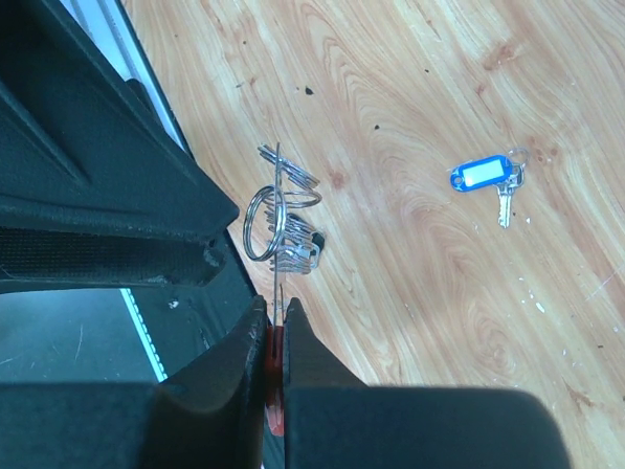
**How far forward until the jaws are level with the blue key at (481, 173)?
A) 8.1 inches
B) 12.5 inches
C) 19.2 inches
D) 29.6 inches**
A) 8.1 inches

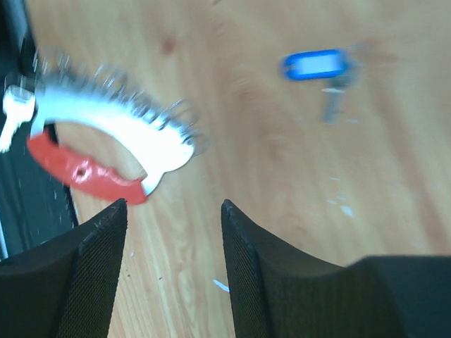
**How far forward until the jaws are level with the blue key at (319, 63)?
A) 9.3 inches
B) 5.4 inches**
B) 5.4 inches

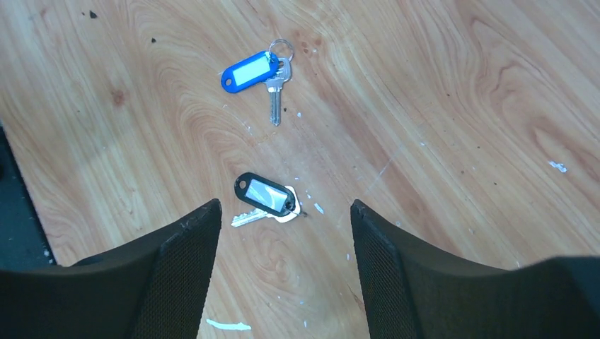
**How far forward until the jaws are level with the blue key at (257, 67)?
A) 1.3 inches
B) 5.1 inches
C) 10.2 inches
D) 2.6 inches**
B) 5.1 inches

